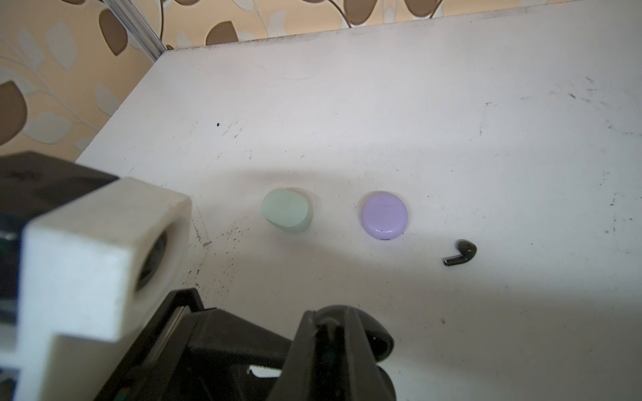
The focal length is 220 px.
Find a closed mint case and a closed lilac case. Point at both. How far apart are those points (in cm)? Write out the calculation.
Closed mint case: at (287, 215), depth ~ 24.9 cm
Closed lilac case: at (384, 215), depth ~ 23.4 cm
Difference across the image ~ 10.3 cm
Depth difference = 24.9 - 23.4 = 1.5 cm
Total distance = sqrt(difference across the image**2 + depth difference**2) = sqrt(10.3**2 + 1.5**2) = 10.4 cm
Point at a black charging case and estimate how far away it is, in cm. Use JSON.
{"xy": [377, 342], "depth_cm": 10.8}
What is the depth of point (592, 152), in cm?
24.5
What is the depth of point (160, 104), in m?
0.454
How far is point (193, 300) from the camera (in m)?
0.132
